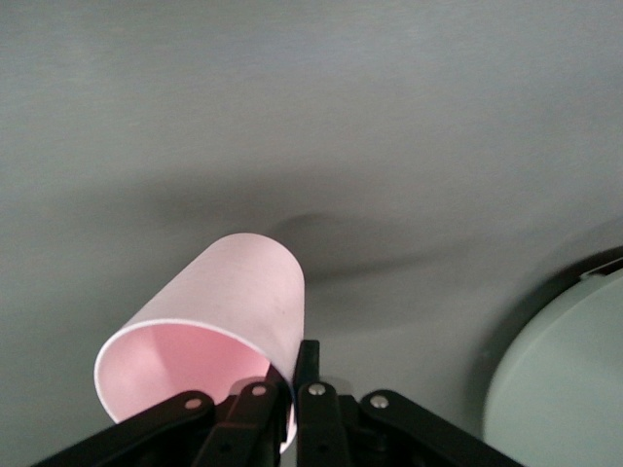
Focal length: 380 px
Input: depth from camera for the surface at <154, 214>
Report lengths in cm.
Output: ~22.1 centimeters
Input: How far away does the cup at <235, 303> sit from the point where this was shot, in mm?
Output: ~124 millimeters
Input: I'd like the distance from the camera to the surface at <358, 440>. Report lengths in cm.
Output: ~10.8 centimeters
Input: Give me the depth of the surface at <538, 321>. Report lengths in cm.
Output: ~23.9 centimeters
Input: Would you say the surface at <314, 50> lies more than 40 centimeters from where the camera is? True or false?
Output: false
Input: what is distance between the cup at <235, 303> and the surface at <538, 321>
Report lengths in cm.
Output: ~20.8 centimeters
